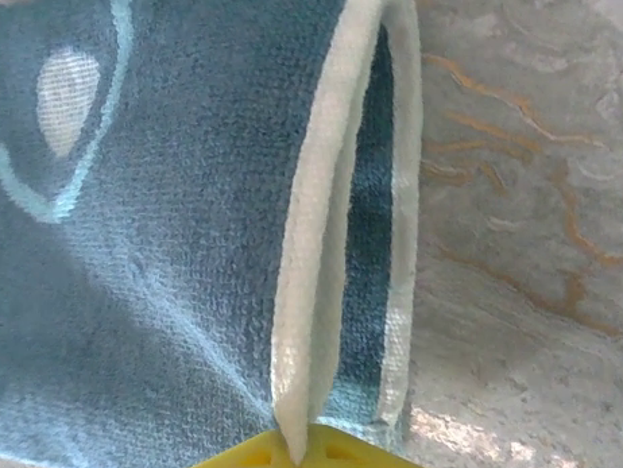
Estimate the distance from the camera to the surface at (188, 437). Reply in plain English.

Depth: 11.5 centimeters.

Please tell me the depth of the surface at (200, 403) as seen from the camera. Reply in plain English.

The surface at (200, 403) sits about 11.4 centimeters away.

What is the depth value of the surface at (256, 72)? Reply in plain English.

It's about 10.5 centimeters away.

